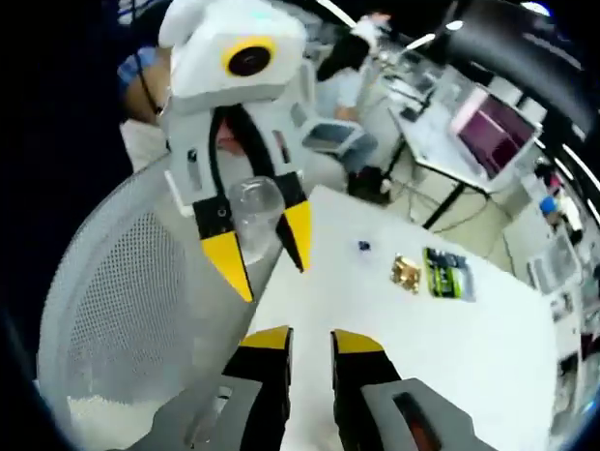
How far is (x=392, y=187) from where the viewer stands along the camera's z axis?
175.2 centimetres

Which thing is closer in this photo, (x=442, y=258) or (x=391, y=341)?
(x=391, y=341)

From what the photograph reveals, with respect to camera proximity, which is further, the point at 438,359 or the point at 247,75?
the point at 438,359

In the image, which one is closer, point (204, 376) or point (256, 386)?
point (256, 386)

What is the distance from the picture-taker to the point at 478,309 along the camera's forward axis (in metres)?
0.292

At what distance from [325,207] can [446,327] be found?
0.330m

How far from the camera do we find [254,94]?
0.368 ft

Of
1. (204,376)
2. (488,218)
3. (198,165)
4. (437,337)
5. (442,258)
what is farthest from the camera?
(488,218)

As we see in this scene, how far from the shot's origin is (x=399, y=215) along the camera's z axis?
5.048 ft

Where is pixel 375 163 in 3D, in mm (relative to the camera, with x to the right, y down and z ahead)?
(656, -559, 1670)

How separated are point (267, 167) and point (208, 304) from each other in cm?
21.0

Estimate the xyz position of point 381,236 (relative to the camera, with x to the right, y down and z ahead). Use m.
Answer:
(0.156, 0.021, 0.374)

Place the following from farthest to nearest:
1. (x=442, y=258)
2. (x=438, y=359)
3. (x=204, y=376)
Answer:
(x=442, y=258) > (x=438, y=359) > (x=204, y=376)

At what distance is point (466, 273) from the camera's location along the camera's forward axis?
0.346 meters

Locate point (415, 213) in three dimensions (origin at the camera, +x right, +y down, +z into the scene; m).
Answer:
(1.020, -0.117, 1.608)

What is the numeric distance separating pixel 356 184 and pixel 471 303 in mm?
1360

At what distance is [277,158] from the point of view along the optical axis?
0.439 ft

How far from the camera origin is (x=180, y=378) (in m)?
0.173

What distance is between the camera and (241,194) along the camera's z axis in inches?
4.44

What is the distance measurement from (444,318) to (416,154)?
0.341 meters

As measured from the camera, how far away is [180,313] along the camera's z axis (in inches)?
8.79

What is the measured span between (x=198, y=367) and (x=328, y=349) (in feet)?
0.578

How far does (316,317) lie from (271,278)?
0.280 ft
